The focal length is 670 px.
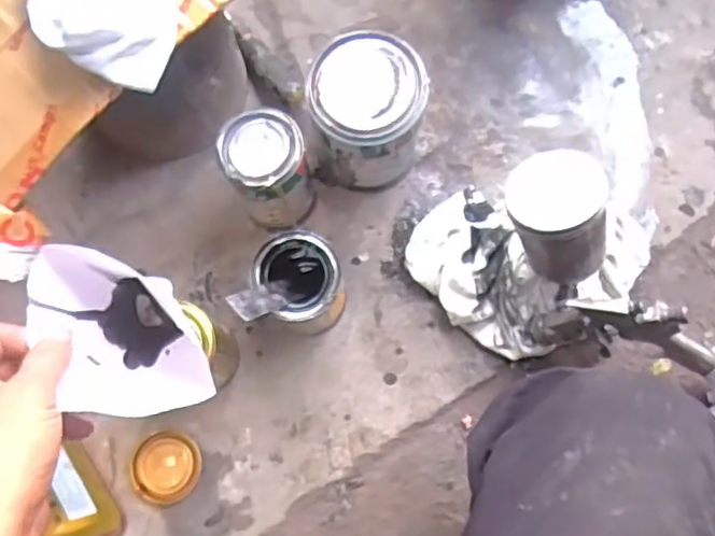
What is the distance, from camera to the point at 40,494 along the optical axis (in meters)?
0.345

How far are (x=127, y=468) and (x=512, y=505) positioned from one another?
0.378 meters

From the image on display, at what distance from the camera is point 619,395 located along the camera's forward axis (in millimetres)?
453

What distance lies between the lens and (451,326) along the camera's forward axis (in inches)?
26.05

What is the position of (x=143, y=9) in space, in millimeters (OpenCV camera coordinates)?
(-153, -185, 479)

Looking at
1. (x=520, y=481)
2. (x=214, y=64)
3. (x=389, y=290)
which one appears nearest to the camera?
(x=520, y=481)

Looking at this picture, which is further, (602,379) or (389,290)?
(389,290)

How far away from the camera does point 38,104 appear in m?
0.493

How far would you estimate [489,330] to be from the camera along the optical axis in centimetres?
64.4

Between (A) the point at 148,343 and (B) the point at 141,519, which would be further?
(B) the point at 141,519

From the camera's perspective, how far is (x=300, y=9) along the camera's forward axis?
73.6 cm

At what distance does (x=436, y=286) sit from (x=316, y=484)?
0.719ft

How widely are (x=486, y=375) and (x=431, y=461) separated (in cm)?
9.8

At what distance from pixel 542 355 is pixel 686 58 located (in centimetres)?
36.0

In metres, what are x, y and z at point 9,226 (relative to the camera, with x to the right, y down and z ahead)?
(-0.253, -0.030, 0.487)

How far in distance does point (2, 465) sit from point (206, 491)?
1.037 ft

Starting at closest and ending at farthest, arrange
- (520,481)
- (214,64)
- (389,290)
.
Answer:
1. (520,481)
2. (214,64)
3. (389,290)

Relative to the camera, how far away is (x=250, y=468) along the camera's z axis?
2.078 feet

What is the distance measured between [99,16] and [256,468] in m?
0.409

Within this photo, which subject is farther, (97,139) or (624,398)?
(97,139)

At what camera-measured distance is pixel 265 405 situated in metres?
0.645

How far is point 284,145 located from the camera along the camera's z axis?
56.1 cm

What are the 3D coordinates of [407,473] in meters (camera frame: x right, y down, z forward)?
(0.048, 0.195, 0.640)
